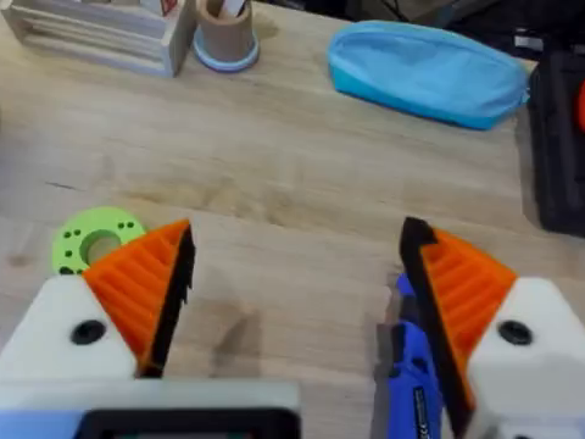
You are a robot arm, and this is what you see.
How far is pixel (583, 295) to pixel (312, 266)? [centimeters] 30.3 cm
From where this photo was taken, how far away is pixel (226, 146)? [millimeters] 501 mm
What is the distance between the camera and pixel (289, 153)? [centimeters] 51.0 cm
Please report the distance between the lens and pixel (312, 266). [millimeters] 462 mm
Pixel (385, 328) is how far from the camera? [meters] 0.448 m
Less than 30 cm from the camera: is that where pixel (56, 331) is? yep
